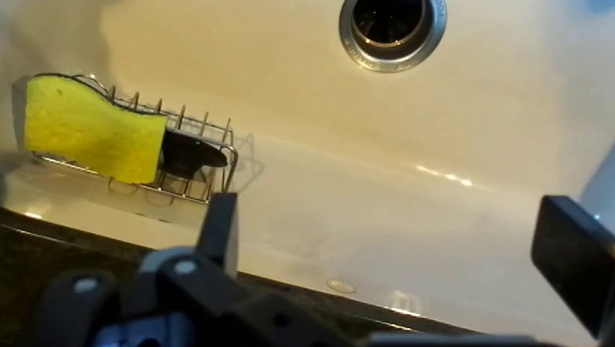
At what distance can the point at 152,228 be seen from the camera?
0.497m

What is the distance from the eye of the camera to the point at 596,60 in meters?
0.604

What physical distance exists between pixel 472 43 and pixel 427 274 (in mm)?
252

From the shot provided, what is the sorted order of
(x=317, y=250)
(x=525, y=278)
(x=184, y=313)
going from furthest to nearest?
1. (x=525, y=278)
2. (x=317, y=250)
3. (x=184, y=313)

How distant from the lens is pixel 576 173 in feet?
2.192

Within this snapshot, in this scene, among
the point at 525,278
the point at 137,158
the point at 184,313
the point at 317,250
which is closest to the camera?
the point at 184,313

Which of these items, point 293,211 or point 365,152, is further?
point 365,152

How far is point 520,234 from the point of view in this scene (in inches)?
26.81

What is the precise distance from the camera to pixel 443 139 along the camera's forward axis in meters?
0.658

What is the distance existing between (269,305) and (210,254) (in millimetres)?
32

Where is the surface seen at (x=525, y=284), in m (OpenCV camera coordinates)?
(0.246, 0.124, 0.642)

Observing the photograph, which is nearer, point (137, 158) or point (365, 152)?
point (137, 158)

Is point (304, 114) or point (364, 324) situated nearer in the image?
point (364, 324)

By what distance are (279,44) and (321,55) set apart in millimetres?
48

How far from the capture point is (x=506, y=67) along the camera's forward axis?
614 millimetres

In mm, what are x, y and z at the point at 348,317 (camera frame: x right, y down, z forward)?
(38, 132, 516)

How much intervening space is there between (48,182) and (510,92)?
492 millimetres

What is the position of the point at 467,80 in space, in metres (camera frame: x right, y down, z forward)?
(0.177, -0.104, 0.622)

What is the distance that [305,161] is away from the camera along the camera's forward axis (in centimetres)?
65.2

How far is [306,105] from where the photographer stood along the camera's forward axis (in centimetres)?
64.0

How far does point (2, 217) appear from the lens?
1.539 feet

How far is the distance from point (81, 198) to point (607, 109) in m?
0.564

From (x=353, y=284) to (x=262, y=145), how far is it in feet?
0.645
